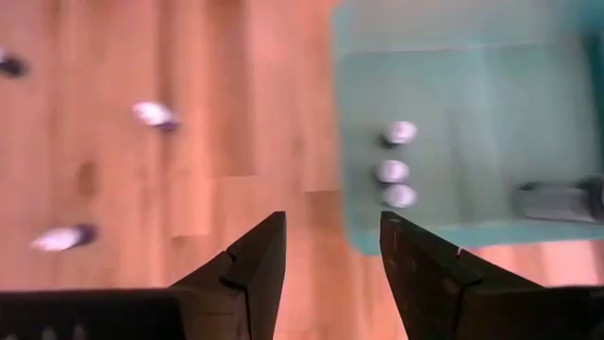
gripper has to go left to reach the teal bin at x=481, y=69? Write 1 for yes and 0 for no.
0
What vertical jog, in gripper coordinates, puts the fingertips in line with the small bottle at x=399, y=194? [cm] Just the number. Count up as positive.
-5.0
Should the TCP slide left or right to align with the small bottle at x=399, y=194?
right
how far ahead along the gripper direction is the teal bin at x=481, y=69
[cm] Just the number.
20.9
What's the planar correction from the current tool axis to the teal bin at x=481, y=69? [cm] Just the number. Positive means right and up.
[15.6, 4.5]
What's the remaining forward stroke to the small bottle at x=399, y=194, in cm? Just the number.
13.4
